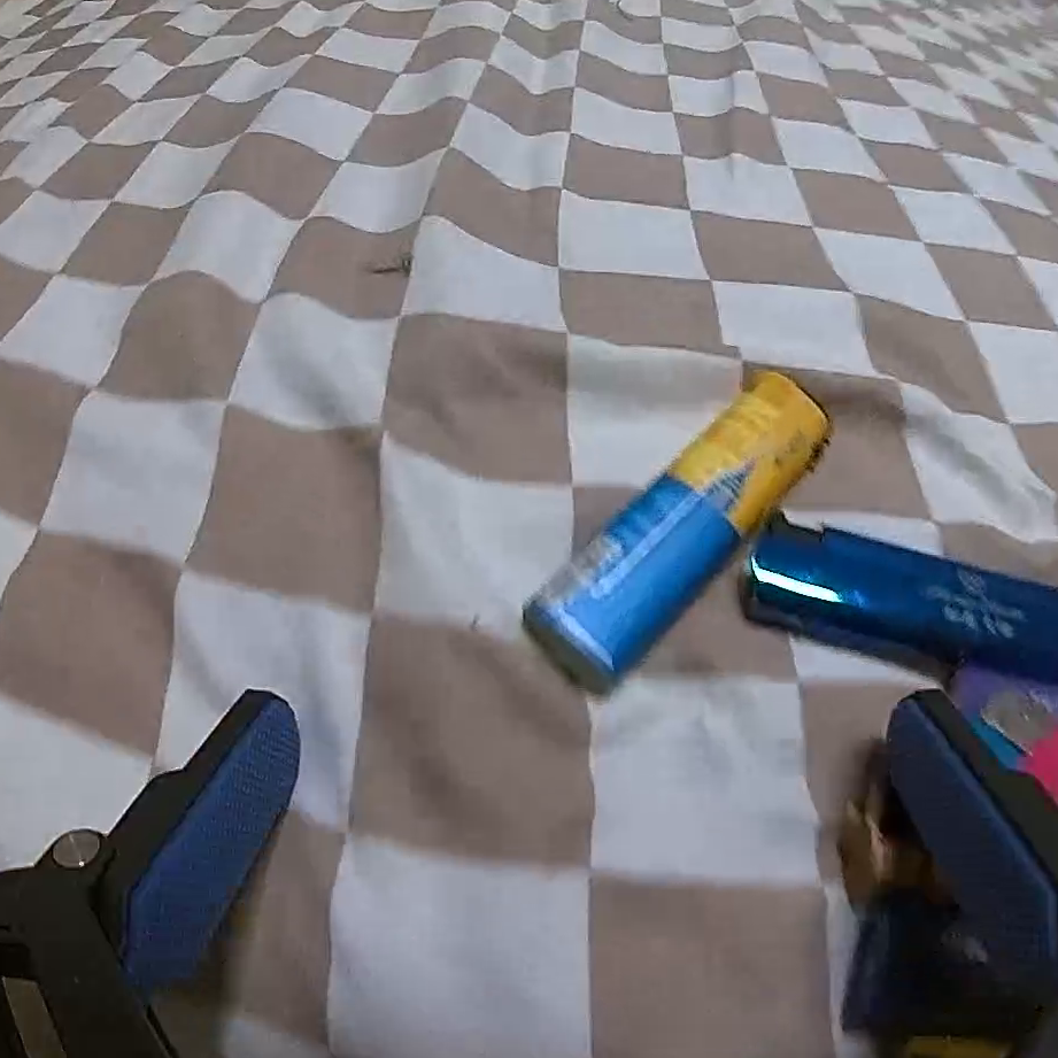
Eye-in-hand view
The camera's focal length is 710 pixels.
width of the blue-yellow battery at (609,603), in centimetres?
2.0 cm
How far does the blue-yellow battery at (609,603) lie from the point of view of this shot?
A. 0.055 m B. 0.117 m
B
